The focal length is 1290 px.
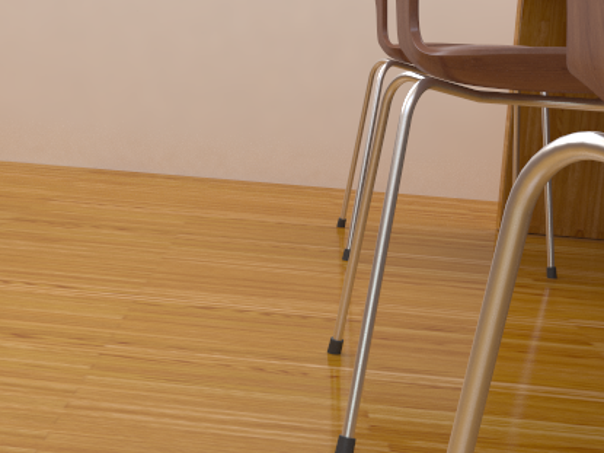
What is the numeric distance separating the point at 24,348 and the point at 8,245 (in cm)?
70

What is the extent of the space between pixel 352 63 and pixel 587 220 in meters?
0.82

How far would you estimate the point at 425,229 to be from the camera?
284 cm

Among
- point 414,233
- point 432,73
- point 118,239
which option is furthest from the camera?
point 414,233

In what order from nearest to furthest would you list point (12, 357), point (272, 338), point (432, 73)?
1. point (432, 73)
2. point (12, 357)
3. point (272, 338)

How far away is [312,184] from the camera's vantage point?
11.4 ft

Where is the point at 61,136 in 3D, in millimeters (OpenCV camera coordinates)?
(-651, -244, 3456)

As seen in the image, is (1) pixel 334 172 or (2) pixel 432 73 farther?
(1) pixel 334 172

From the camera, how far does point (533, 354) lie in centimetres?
176

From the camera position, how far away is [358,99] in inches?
135

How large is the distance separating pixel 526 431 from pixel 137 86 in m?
2.22

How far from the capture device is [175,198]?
2991mm

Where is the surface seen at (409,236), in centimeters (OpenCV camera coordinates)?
(22, 2, 272)

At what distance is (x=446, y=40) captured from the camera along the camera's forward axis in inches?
135

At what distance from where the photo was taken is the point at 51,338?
1.59 metres

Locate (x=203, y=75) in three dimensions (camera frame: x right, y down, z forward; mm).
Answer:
(-263, -404, 3431)

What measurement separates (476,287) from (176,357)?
78cm

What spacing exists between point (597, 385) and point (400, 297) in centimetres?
48

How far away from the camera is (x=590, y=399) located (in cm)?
156

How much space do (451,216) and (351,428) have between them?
6.18 ft

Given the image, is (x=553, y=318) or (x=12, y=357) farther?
(x=553, y=318)

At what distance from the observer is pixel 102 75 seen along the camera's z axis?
3431 millimetres
